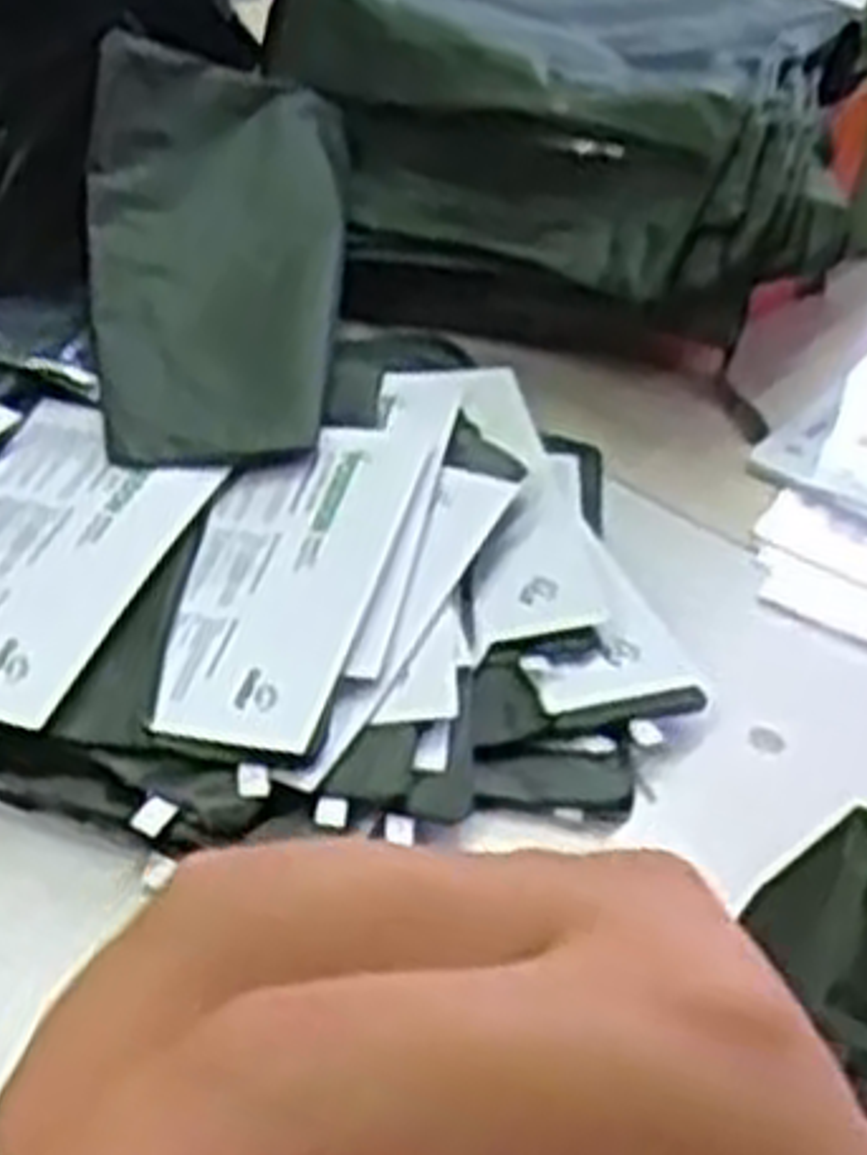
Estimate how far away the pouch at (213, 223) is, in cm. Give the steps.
Edge pixels: (202, 59), (202, 466)
True size ≈ 19.0 cm
Size in pixels = 466 − 59 = 407 px
Focal length ≈ 1920 px
Distance from the camera = focal length × true size / size in pixels = 1920 × 19.0 / 407 = 89.6 cm
